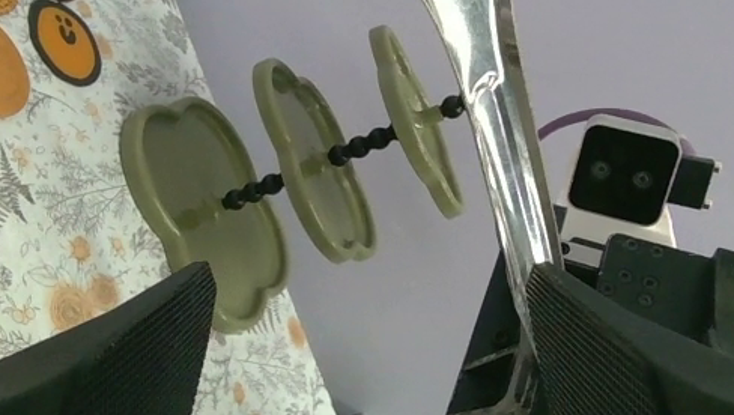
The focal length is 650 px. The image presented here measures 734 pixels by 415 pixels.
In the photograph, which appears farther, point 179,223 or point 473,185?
point 473,185

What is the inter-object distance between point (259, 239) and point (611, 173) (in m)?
0.551

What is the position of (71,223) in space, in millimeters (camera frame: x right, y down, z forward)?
(-228, 12, 504)

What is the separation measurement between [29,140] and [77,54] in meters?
0.128

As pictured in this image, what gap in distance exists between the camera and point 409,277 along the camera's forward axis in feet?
2.872

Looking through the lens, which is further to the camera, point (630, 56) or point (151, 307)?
point (630, 56)

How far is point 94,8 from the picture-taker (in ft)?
2.125

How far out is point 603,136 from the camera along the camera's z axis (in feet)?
0.930

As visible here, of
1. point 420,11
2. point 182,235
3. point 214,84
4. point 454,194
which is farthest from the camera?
point 214,84

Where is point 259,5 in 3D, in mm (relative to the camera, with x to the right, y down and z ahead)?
(-147, -278, 883)

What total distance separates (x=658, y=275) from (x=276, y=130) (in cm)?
39.6

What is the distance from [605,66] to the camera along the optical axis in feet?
2.599

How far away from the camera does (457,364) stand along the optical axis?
0.874 metres

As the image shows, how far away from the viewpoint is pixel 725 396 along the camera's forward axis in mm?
69

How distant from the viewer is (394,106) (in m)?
0.561

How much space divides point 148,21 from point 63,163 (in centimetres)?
28.5

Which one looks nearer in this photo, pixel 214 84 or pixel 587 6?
pixel 587 6

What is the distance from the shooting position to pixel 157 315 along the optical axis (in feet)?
0.365

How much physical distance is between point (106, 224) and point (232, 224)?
0.649 ft

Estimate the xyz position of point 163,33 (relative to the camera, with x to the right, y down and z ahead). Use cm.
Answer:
(-24.2, -20.7, 76.6)

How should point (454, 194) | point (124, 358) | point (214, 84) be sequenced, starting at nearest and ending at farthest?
1. point (124, 358)
2. point (454, 194)
3. point (214, 84)

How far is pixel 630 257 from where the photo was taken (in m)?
0.262

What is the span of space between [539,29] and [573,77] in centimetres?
7.5
